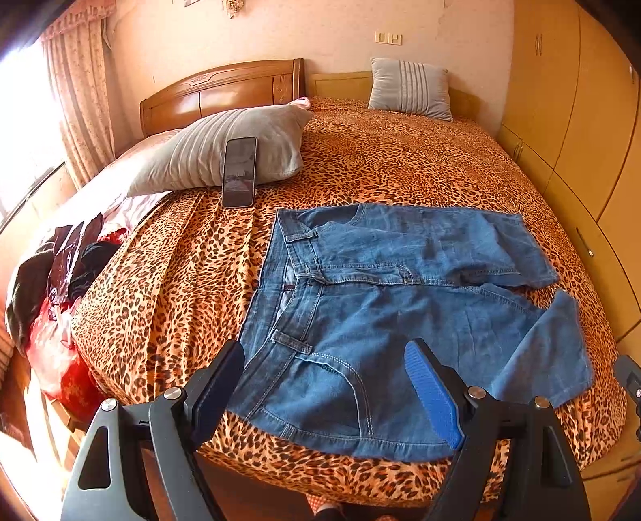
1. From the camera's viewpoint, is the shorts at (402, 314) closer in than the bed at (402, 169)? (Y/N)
Y.
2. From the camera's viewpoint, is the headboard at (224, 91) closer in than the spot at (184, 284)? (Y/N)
N.
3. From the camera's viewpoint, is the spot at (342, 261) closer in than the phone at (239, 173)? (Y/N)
Y.
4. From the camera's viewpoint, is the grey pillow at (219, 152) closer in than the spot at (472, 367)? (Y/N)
N.
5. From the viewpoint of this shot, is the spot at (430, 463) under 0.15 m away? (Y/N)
N.
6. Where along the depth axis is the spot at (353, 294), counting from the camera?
Roughly 35.7 cm from the viewpoint.
